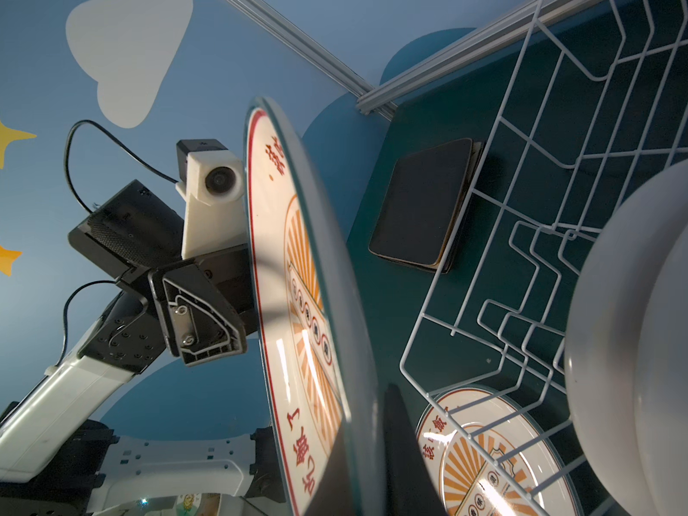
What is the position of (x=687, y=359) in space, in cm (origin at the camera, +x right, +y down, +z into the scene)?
(13.4, 3.7, 10.4)

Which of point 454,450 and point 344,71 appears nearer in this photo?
point 454,450

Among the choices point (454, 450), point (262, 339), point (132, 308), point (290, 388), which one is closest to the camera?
point (290, 388)

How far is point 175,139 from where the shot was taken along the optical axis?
0.66 m

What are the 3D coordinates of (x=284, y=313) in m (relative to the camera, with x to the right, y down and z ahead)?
(-0.036, 0.032, 0.190)

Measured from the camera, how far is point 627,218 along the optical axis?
0.418 ft

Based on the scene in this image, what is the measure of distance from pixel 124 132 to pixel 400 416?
2.548 ft

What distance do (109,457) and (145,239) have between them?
34.9 centimetres

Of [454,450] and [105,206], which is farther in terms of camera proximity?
[454,450]

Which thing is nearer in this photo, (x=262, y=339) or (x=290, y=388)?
(x=290, y=388)

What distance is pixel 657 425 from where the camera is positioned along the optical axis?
0.364ft

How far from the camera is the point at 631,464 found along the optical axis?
12.5cm

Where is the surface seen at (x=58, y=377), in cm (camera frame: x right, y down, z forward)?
(-29.7, 11.5, 34.0)

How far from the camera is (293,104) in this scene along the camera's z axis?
732 mm

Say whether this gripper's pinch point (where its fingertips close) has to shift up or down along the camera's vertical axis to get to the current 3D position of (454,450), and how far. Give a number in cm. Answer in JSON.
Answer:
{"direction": "down", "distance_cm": 17.1}

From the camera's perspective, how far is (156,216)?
10.41 inches

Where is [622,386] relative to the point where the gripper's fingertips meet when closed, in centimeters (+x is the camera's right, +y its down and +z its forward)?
(11.5, 1.0, 2.3)

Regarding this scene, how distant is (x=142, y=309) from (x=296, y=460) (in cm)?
21.4

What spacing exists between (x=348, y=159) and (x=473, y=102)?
1.248ft

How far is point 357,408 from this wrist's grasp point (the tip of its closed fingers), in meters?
0.03

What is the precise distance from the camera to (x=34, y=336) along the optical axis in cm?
64.5

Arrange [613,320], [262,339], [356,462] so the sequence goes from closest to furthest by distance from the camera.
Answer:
[356,462] → [613,320] → [262,339]

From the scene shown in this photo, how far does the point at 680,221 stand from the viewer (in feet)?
0.37

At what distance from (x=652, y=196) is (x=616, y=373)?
0.08m

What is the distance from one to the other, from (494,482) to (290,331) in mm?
288

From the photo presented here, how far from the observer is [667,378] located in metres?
0.11

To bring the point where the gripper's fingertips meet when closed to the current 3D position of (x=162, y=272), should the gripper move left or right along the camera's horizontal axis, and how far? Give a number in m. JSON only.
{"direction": "left", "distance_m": 0.150}
